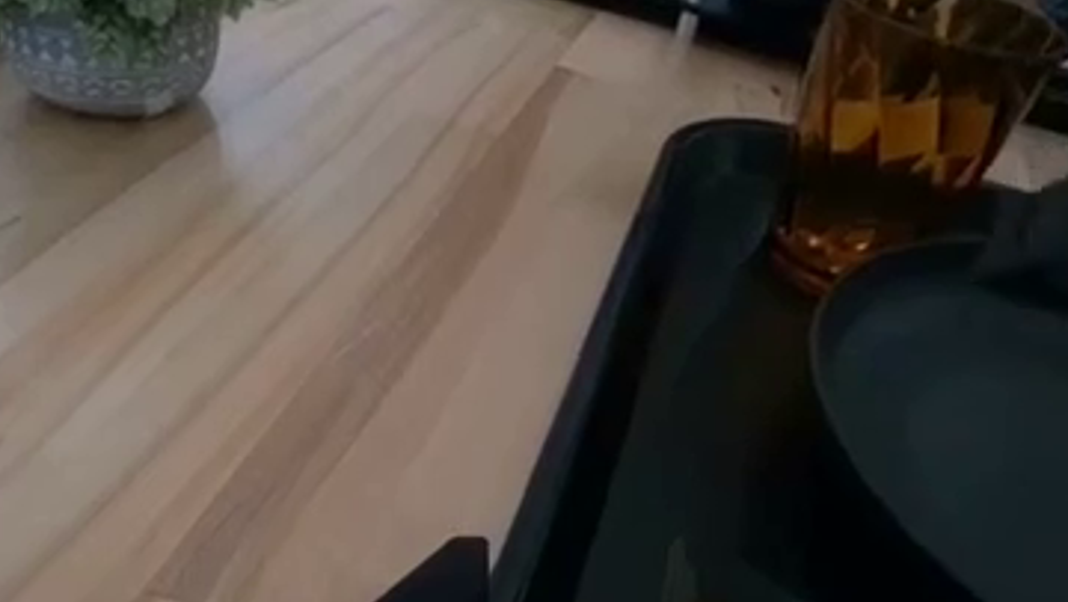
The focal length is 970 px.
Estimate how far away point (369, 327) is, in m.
0.347
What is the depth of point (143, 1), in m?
0.350
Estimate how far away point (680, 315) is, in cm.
37.8
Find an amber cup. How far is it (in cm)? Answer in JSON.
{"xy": [933, 54], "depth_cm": 33.2}
